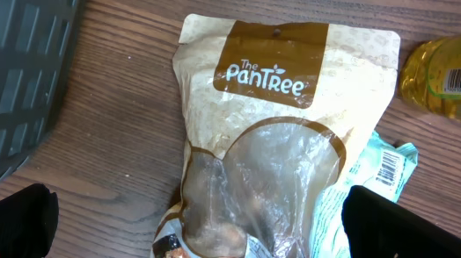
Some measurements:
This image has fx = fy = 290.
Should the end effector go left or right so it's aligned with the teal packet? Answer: right
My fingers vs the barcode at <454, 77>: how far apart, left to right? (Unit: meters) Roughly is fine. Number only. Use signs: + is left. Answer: -0.17
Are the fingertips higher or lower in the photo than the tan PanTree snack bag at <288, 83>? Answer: lower
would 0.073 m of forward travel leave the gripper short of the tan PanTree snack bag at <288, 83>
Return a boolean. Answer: true
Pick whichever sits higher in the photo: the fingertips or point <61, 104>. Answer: point <61, 104>
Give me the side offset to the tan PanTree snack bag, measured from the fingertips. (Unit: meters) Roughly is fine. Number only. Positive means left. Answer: -0.07
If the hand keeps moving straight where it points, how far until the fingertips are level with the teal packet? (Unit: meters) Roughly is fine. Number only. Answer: 0.10
